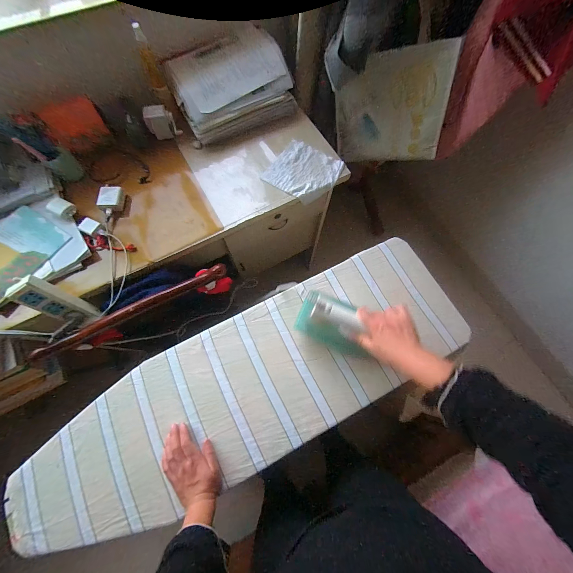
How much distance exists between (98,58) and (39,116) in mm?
189

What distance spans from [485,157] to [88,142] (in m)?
1.159

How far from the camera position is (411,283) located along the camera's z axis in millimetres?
604

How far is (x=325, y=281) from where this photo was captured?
611mm

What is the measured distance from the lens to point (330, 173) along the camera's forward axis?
68.5cm

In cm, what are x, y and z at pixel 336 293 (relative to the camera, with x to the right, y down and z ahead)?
(12.0, 1.8, 59.9)

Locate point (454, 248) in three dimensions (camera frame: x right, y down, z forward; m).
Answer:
(0.738, -0.164, 1.088)

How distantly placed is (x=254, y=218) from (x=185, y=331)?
0.524 metres

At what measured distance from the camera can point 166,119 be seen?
66.5 cm

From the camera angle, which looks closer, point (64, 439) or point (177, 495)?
point (177, 495)

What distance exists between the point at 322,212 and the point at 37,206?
0.790 m

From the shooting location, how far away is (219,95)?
64.8cm

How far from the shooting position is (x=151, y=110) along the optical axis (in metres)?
0.648

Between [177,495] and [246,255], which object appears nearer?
[177,495]

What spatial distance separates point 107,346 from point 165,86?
2.480 ft

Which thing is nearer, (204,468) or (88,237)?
(204,468)

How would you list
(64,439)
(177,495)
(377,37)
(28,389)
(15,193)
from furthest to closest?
(28,389) > (377,37) > (15,193) > (64,439) > (177,495)

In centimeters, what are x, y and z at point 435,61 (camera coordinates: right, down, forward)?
(38.8, -58.5, 64.7)

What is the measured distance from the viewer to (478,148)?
0.808 meters

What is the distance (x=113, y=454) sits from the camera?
50.7 cm

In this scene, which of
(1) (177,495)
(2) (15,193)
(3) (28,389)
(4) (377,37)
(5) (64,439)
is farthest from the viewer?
(3) (28,389)

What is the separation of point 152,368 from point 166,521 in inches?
11.38

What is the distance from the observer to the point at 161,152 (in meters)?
0.683
